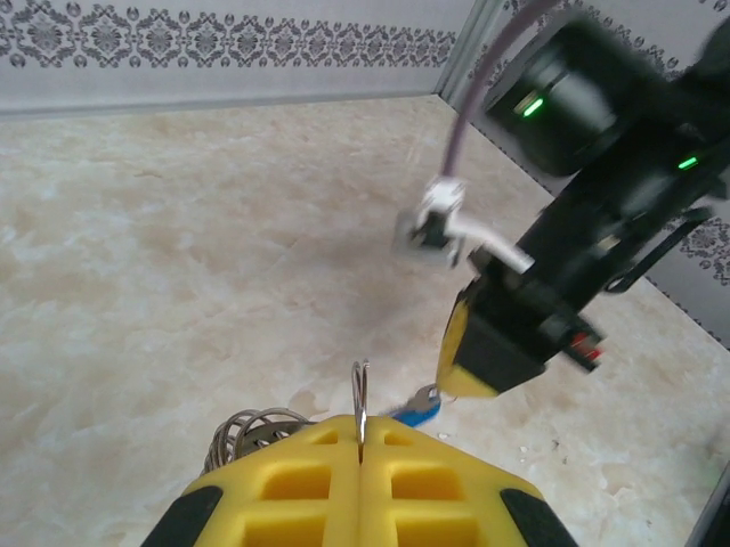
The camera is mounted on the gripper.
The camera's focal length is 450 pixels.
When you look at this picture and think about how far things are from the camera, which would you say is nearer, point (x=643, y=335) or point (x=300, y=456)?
Point (x=300, y=456).
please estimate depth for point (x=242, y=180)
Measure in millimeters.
532 millimeters.
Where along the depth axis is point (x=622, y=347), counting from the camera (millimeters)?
555 millimeters.
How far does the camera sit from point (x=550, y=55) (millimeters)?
215 millimeters.
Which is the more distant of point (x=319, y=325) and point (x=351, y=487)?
Point (x=319, y=325).
